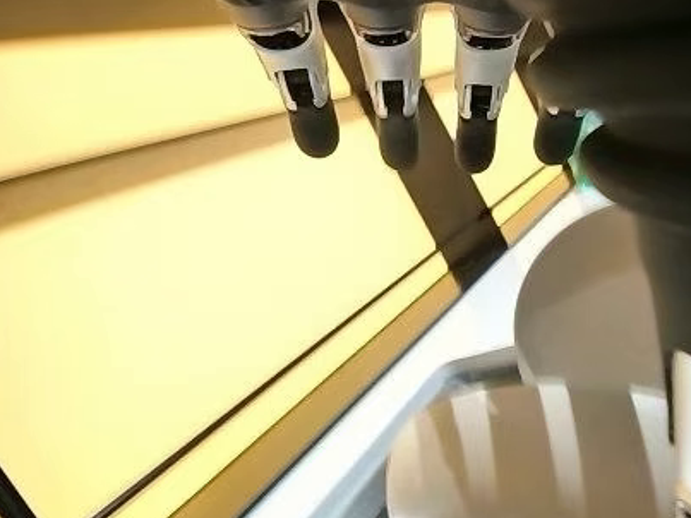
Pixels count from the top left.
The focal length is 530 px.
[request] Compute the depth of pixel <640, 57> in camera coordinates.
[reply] 53 millimeters from the camera.
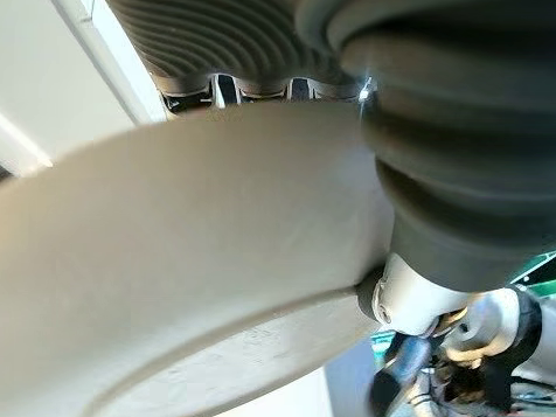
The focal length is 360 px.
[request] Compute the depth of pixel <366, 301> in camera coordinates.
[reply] 114 millimeters from the camera.
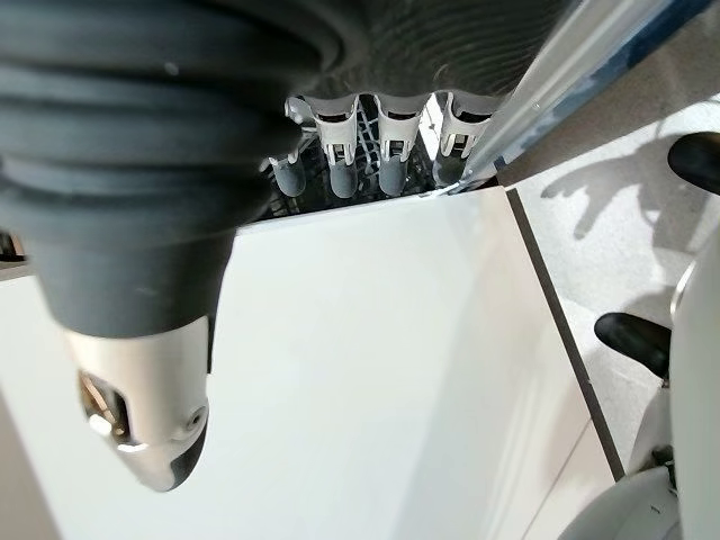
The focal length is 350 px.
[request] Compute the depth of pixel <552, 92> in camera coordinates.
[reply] 300 millimeters from the camera.
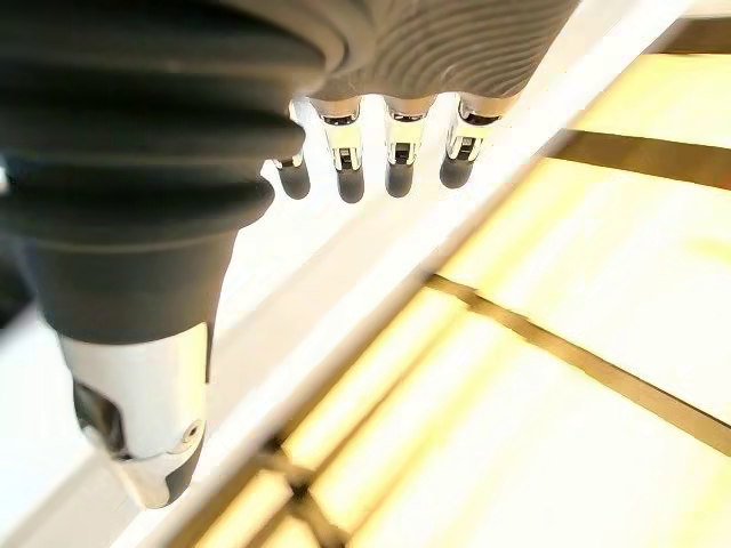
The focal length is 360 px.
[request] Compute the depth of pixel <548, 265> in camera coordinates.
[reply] 978 millimeters from the camera.
